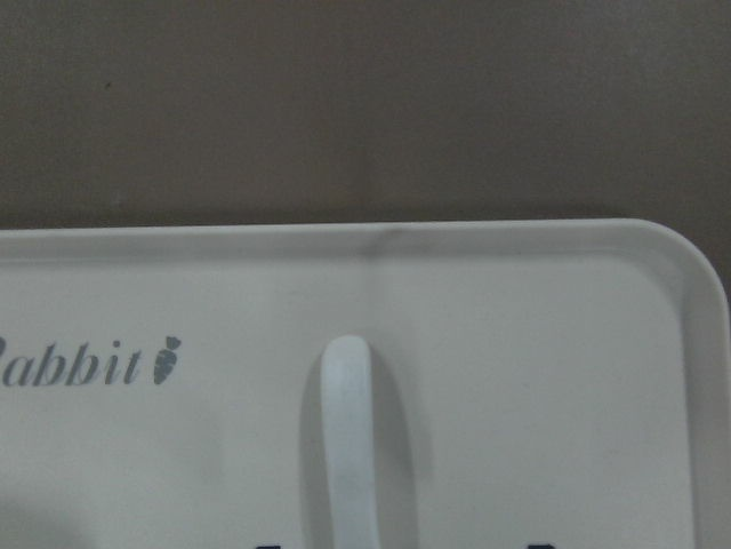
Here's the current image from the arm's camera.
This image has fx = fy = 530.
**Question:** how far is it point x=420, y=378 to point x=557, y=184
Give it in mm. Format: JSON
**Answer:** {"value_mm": 87}

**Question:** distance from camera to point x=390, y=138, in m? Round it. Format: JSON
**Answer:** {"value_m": 0.20}

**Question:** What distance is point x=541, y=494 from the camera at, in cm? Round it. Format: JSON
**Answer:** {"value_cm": 19}

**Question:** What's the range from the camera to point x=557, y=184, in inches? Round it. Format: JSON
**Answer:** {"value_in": 8}

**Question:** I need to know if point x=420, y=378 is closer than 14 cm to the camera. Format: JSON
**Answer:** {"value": false}

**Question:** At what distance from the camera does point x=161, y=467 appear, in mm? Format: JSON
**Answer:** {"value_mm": 185}

